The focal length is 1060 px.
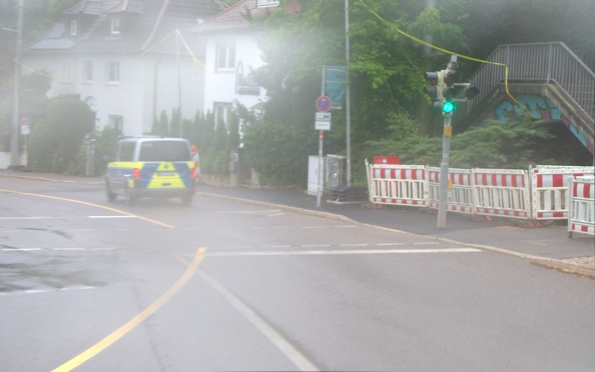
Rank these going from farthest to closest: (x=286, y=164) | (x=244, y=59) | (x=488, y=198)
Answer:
1. (x=244, y=59)
2. (x=286, y=164)
3. (x=488, y=198)

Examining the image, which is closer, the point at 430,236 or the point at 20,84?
the point at 430,236

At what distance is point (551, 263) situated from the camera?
15880mm

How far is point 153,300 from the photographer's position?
1161 centimetres

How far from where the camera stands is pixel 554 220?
825 inches

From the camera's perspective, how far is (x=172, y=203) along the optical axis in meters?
29.2

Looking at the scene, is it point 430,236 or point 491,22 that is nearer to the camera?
point 430,236

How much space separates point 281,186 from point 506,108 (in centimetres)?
1062

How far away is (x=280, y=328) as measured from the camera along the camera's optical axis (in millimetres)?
9794

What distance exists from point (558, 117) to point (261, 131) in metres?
13.0

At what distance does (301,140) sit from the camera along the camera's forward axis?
3604 centimetres

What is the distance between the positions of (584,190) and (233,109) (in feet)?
95.5

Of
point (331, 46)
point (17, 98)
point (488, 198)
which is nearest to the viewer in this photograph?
point (488, 198)

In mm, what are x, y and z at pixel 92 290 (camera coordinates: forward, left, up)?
(12189, 2335, -1233)

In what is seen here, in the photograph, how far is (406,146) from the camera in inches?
1087

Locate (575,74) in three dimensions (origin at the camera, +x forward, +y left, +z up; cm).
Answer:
(2494, -657, 251)

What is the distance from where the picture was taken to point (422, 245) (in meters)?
18.5

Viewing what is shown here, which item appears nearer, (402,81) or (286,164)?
(402,81)

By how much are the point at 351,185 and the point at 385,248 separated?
1302 cm

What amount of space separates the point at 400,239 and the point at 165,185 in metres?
10.7

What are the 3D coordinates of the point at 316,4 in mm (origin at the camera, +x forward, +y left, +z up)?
(33385, -660, 5560)

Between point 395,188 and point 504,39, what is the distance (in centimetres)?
754

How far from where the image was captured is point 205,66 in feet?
180
